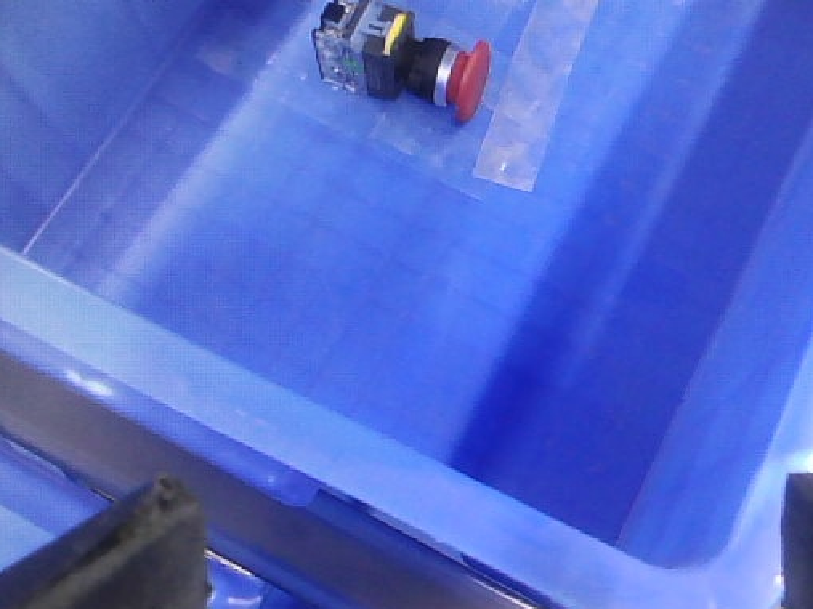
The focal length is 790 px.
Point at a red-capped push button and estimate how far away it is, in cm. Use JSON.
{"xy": [465, 87], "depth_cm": 37.9}
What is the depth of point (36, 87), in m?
0.335
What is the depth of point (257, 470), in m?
0.195
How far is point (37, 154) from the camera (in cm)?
35.2
